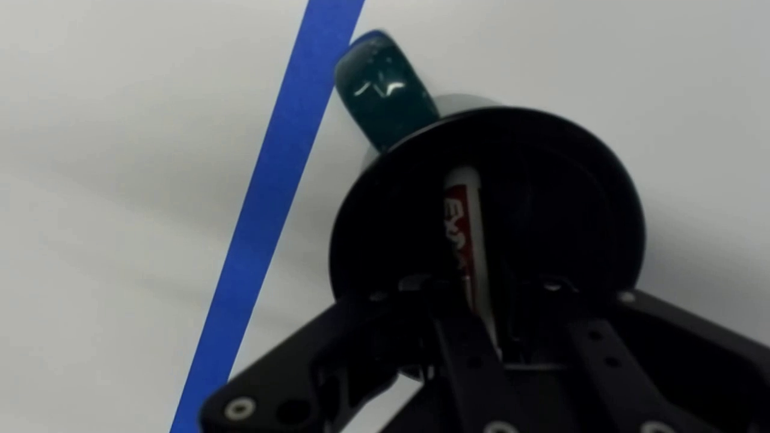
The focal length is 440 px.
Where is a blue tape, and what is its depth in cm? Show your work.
Location: (264, 217)
Edges: (241, 207), (285, 222)
Size in pixels = √((285 - 241)² + (222 - 207)²) = 46 px
Real size ≈ 2.4 cm
Distance = focal length × real size / size in pixels = 440 × 2.4 / 46 = 23.0 cm
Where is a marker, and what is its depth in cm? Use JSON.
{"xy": [463, 234], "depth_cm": 16.0}
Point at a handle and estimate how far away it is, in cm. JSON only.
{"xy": [388, 90], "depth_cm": 14.2}
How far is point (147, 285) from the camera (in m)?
0.250
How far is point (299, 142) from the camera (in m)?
0.222
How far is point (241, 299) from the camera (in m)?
0.253
